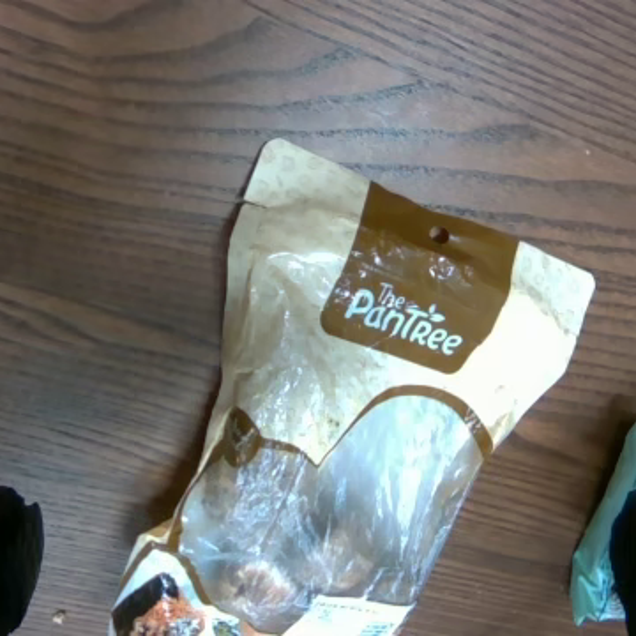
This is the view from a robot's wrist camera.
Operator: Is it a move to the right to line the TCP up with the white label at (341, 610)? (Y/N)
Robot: Y
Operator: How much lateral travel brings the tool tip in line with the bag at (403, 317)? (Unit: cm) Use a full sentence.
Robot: The lateral offset of the bag at (403, 317) from the gripper fingertips is 4 centimeters to the right.
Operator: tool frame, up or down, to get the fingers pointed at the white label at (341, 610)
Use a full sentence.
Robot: For pointing at the white label at (341, 610), the required vertical shift in gripper coordinates is down.
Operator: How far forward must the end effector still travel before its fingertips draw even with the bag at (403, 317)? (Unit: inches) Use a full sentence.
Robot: The remaining forward travel before the fingers are even with the bag at (403, 317) is 5 inches.
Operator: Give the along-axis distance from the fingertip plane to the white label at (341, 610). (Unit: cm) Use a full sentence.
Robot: Counting only the direction the gripper points, the white label at (341, 610) is ahead of the jaw tips by 9 centimeters.
